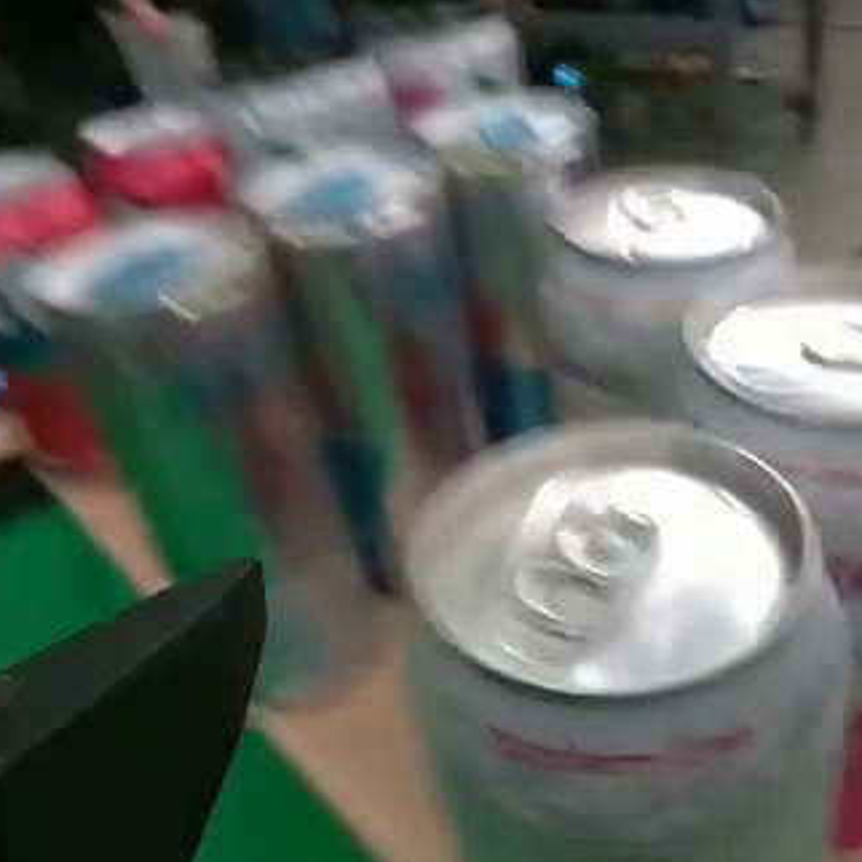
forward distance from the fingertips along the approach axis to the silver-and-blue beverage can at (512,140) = 6 in
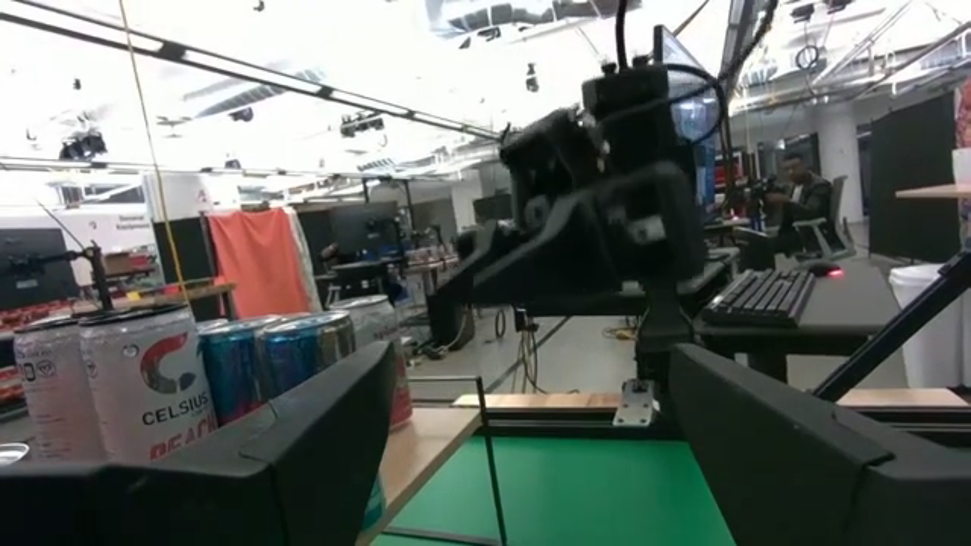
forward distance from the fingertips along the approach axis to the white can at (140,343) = 6 in
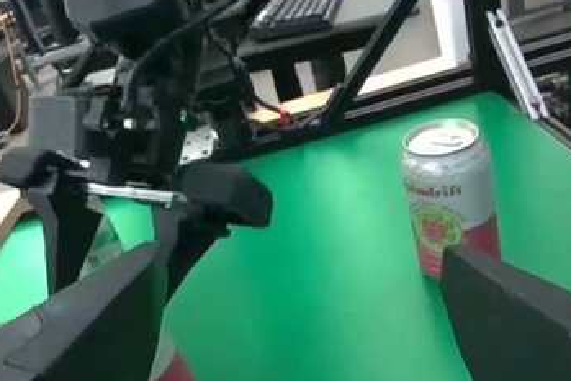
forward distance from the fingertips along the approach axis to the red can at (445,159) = 10 in
